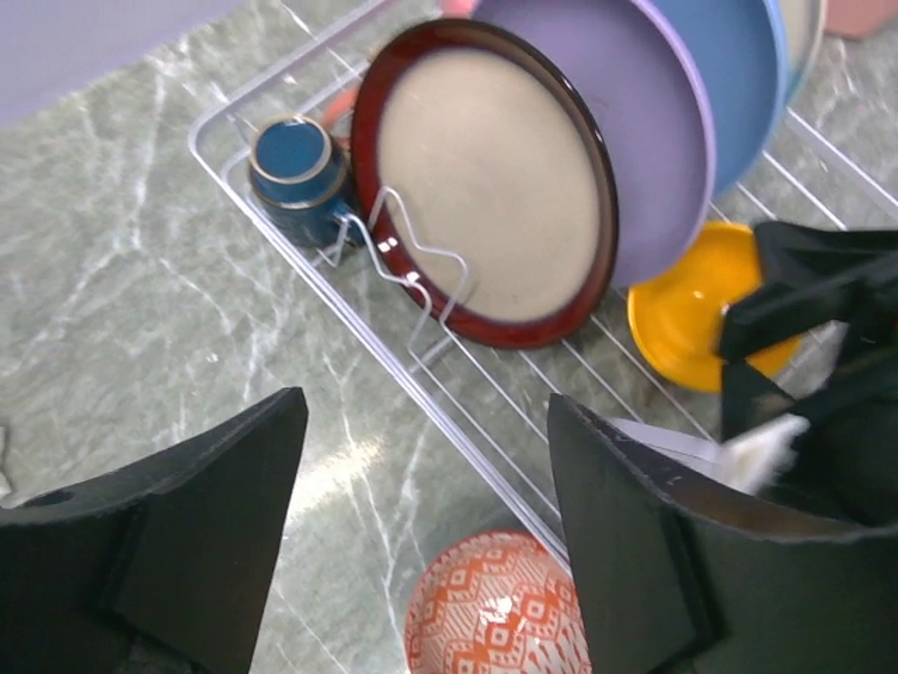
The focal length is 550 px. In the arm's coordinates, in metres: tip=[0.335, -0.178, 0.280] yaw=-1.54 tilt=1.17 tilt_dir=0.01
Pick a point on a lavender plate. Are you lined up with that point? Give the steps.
Lavender plate: pixel (619, 52)
Spot straight below the gripper: (427, 467)
Gap right in the image ≈ 0.097 m
Gap up in the image ≈ 0.203 m
Image right, in the arm's axes = (cos(yaw), sin(yaw)) = (cos(-1.54), sin(-1.54)) = (0.031, -1.000)
Image up, in the arm's axes = (-sin(yaw), cos(yaw)) = (1.000, 0.031)
Move = gap right * image right + gap up * image up = 0.097 * (0.031, -1.000) + 0.203 * (1.000, 0.031) = (0.206, -0.091) m
Goal = tip + move = (0.335, -0.178) + (0.206, -0.091) = (0.541, -0.269) m
Length of the move = sqrt(0.206^2 + (-0.091)^2) = 0.225 m
Lined up (within 0.02 m)? 0.225 >= 0.02, so no
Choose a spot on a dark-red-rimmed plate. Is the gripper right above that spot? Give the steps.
Dark-red-rimmed plate: pixel (487, 143)
Spot straight below the gripper: (427, 467)
Gap right in the image ≈ 0.031 m
Gap up in the image ≈ 0.175 m
Image right, in the arm's axes = (cos(yaw), sin(yaw)) = (cos(-1.54), sin(-1.54)) = (0.031, -1.000)
Image up, in the arm's axes = (-sin(yaw), cos(yaw)) = (1.000, 0.031)
Move = gap right * image right + gap up * image up = 0.031 * (0.031, -1.000) + 0.175 * (1.000, 0.031) = (0.176, -0.026) m
Goal = tip + move = (0.335, -0.178) + (0.176, -0.026) = (0.511, -0.204) m
Length of the move = sqrt(0.176^2 + (-0.026)^2) = 0.178 m
Lined up (within 0.02 m)? 0.178 >= 0.02, so no
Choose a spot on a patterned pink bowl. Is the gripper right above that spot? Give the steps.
Patterned pink bowl: pixel (494, 610)
Spot straight below the gripper: (427, 467)
Gap right in the image ≈ 0.047 m
Gap up in the image ≈ -0.095 m
Image right, in the arm's axes = (cos(yaw), sin(yaw)) = (cos(-1.54), sin(-1.54)) = (0.031, -1.000)
Image up, in the arm's axes = (-sin(yaw), cos(yaw)) = (1.000, 0.031)
Move = gap right * image right + gap up * image up = 0.047 * (0.031, -1.000) + (-0.095) * (1.000, 0.031) = (-0.094, -0.050) m
Goal = tip + move = (0.335, -0.178) + (-0.094, -0.050) = (0.241, -0.228) m
Length of the move = sqrt((-0.094)^2 + (-0.050)^2) = 0.106 m
Lined up (within 0.02 m)? 0.106 >= 0.02, so no
